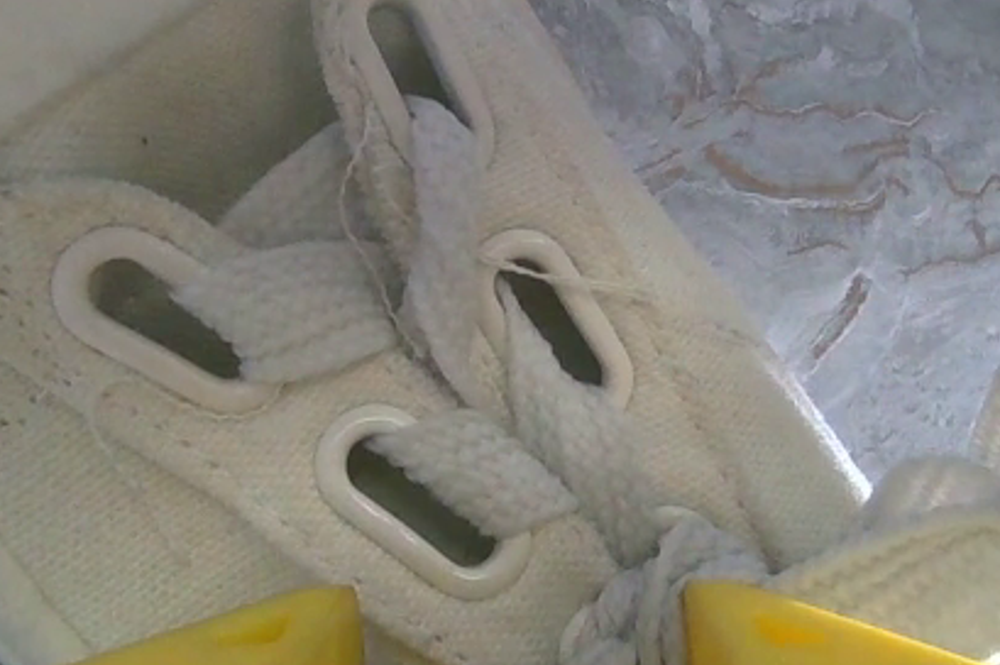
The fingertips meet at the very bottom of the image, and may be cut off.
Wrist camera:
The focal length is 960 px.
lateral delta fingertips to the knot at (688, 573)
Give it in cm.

1.6 cm to the right.

